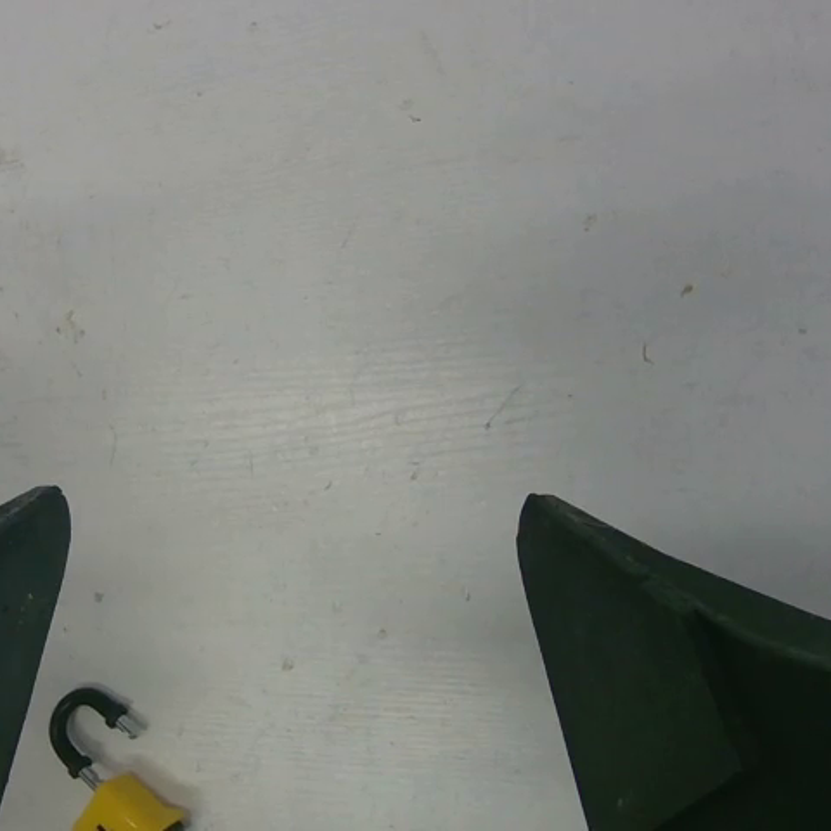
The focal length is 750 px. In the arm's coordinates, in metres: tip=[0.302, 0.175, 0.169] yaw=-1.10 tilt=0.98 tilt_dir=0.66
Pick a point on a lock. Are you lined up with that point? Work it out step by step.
Lock: pixel (125, 792)
Going straight down, the gripper lands at: (410, 492)
Offset right in the image ≈ -0.121 m
Offset up in the image ≈ -0.128 m
Image right, in the arm's axes = (cos(yaw), sin(yaw)) = (cos(-1.10), sin(-1.10)) = (0.454, -0.891)
Image up, in the arm's axes = (-sin(yaw), cos(yaw)) = (0.891, 0.454)
Move = offset right × image right + offset up × image up = -0.121 × (0.454, -0.891) + (-0.128) × (0.891, 0.454) = (-0.169, 0.050) m
Target = tip + move = (0.302, 0.175) + (-0.169, 0.050) = (0.133, 0.225) m
Distance to move = √((-0.169)² + 0.050²) = 0.176 m
Lined up (within 0.02 m)? 0.176 ≥ 0.02, so no
